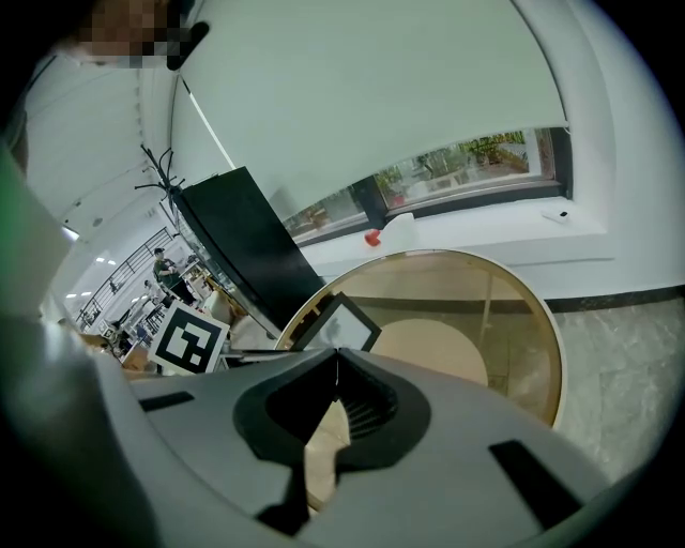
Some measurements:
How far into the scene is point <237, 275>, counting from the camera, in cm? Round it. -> 65 centimeters
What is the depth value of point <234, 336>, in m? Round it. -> 1.56 meters
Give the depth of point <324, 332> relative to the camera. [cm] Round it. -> 25 centimeters
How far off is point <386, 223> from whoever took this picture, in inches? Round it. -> 33 inches
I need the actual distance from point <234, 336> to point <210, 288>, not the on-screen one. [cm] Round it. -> 129 centimeters
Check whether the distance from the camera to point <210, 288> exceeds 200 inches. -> no
